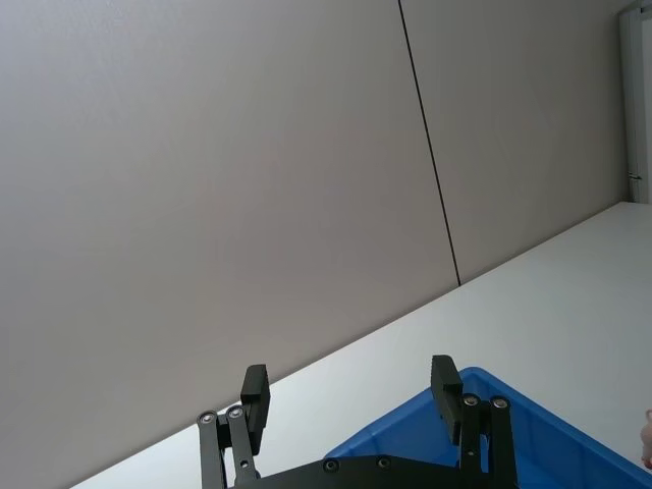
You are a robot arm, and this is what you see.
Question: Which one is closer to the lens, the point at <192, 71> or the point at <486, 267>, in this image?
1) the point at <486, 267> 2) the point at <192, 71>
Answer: 2)

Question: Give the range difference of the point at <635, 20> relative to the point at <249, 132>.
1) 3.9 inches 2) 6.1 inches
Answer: 2)

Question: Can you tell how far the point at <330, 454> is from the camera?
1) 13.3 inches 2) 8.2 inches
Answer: 1)

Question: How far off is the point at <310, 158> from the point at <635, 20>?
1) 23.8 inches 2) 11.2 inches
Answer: 1)

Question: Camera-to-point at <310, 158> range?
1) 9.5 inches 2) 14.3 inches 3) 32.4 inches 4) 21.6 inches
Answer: 4)

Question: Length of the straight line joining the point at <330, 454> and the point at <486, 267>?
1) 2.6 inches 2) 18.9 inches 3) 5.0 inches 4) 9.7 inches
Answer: 2)

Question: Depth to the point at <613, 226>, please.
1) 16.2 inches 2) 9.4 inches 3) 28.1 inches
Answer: 3)

